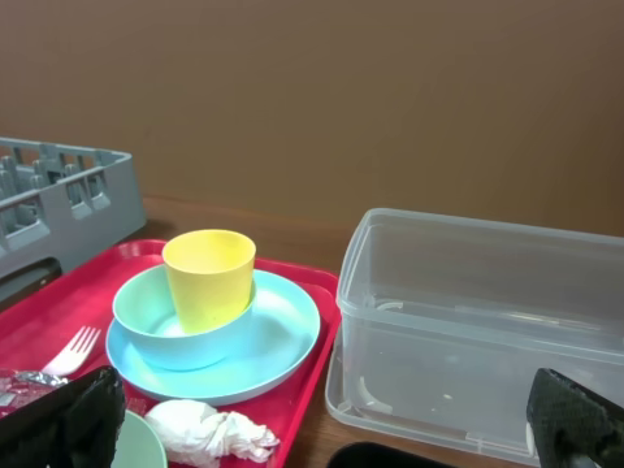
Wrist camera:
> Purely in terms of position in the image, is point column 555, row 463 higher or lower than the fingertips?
Point column 555, row 463 is lower in the image.
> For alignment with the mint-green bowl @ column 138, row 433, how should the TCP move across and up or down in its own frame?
Aligning the claw with the mint-green bowl @ column 138, row 433 in the end effector's frame takes 10.9 cm to the left and 13.6 cm down.
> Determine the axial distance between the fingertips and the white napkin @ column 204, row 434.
11.5 cm.
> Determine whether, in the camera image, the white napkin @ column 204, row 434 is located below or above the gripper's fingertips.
The white napkin @ column 204, row 434 appears below the gripper's fingertips in the camera image.
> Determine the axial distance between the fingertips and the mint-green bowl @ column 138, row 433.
10.0 cm.
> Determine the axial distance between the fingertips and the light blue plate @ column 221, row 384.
18.1 cm.
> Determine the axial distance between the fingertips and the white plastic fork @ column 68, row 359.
19.7 cm.
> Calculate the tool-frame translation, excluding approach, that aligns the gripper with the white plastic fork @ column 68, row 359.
Shift 21.4 cm to the left and 16.8 cm down.
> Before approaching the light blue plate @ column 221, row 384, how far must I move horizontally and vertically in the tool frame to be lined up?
In the tool frame, pointing the fingers straight at the light blue plate @ column 221, row 384 calls for a shift of 8.4 cm to the left and 17.7 cm down.
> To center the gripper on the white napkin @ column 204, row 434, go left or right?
Left, as far as I can tell.
